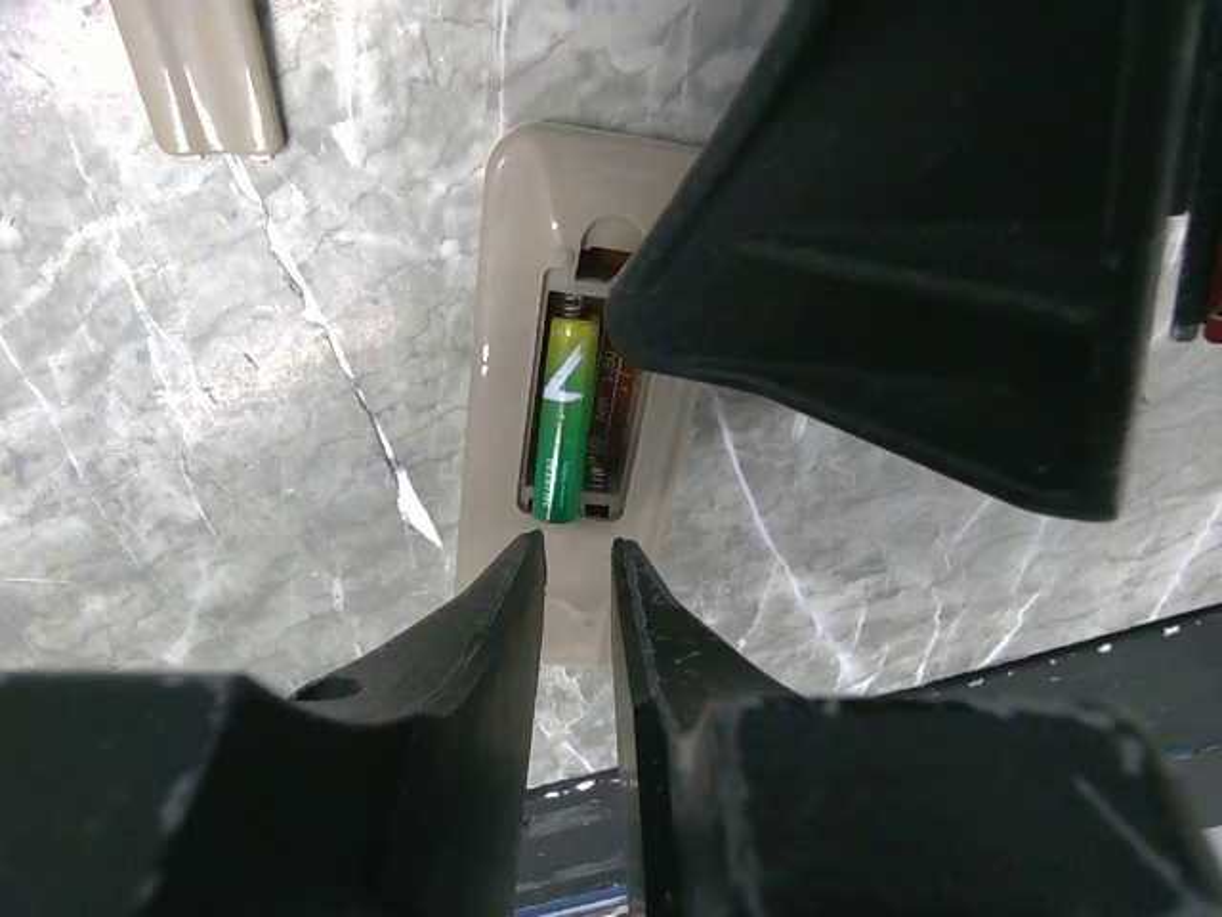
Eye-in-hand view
> If the small beige battery cover near x=197, y=56 stays put, which way does the green battery go to reach it, right or left?
left
> Relative to the small beige battery cover near x=197, y=56, is the green battery up or down in the image?
down
